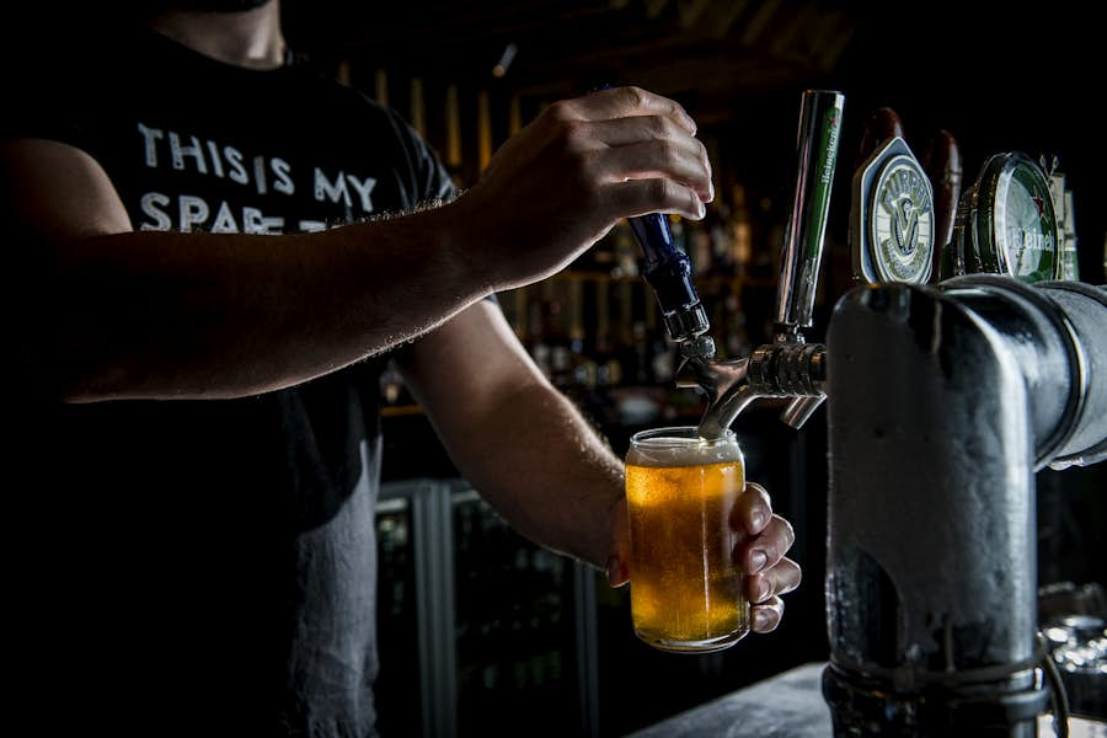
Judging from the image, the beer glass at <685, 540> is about 12.8 centimetres long.
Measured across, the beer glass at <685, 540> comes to 5.9 centimetres.
